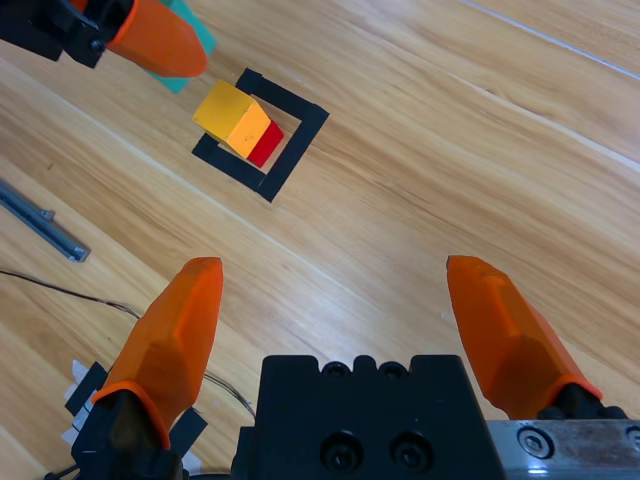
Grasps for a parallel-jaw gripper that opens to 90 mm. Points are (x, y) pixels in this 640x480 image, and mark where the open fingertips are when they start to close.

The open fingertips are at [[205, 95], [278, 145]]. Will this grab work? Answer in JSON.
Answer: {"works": true}

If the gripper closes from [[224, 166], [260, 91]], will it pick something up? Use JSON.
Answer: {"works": true}

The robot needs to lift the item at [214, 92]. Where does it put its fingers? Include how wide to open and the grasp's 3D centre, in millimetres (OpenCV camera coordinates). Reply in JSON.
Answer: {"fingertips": [[194, 130], [284, 115]], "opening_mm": 82, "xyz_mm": [-70, -108, 337]}

